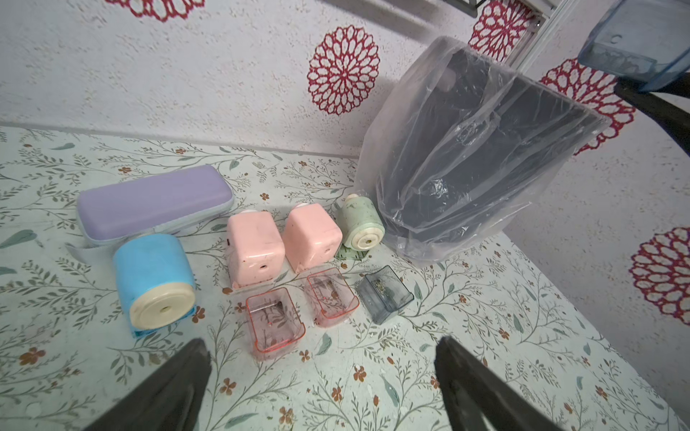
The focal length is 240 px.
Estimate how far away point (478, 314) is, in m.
0.398
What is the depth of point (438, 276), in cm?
42.7
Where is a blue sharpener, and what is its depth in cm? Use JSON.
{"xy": [152, 276], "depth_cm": 19.7}
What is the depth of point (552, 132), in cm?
25.3
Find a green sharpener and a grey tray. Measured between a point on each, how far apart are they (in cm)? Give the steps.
Green sharpener: at (360, 224), depth ≈ 33.4 cm
Grey tray: at (384, 292), depth ≈ 35.9 cm
Gap across the image ≈ 10.5 cm
Depth gap = 35.9 − 33.4 = 2.5 cm
Total distance = √(gap across the image² + depth gap²) = √(10.5² + 2.5²) = 10.8 cm
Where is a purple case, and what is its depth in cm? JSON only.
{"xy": [152, 201], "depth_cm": 29.1}
